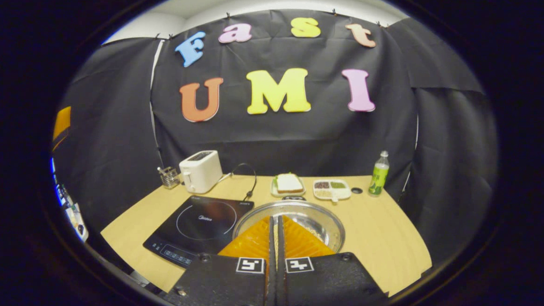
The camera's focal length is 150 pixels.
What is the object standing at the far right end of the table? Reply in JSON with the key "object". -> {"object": "green bottle"}
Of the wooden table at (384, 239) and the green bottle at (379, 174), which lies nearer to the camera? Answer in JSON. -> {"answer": "wooden table"}
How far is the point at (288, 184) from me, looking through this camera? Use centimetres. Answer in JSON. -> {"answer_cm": 64.2}
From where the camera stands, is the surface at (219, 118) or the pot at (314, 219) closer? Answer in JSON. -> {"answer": "pot at (314, 219)"}
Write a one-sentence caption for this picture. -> A fisheye view over a gripper shows a wooden table with kitchen items in front of a dark backdrop with colourful letters.
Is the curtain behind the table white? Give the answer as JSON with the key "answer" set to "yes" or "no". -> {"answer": "no"}
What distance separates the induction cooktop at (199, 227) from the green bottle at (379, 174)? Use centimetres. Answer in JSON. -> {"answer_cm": 65.1}
